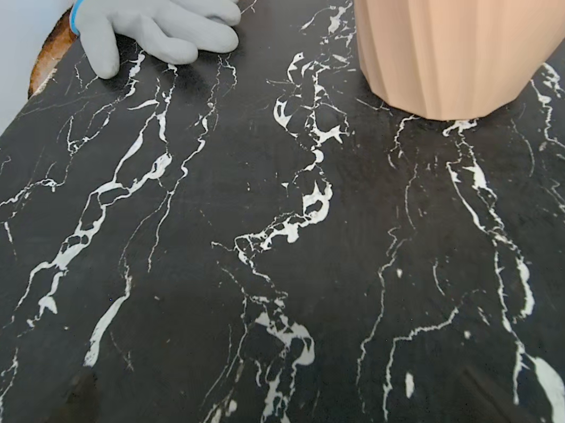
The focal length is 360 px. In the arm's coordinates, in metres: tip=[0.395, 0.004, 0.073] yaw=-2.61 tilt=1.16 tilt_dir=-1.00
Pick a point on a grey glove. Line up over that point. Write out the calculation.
Grey glove: pixel (177, 21)
Going straight down, the gripper lands at: (293, 422)
Error right in the picture ≈ -0.085 m
Error up in the picture ≈ 0.260 m
Picture right, in the arm's axes = (cos(yaw), sin(yaw)) = (cos(-2.61), sin(-2.61)) = (-0.862, -0.507)
Picture up, in the arm's axes = (-sin(yaw), cos(yaw)) = (0.507, -0.862)
Move = error right × picture right + error up × picture up = -0.085 × (-0.862, -0.507) + 0.260 × (0.507, -0.862) = (0.205, -0.181) m
New position = tip + move = (0.395, 0.004) + (0.205, -0.181) = (0.600, -0.177) m
Length of the move = √(0.205² + (-0.181)²) = 0.273 m
Lined up to begin with (within 0.02 m)? 0.273 ≥ 0.02, so no
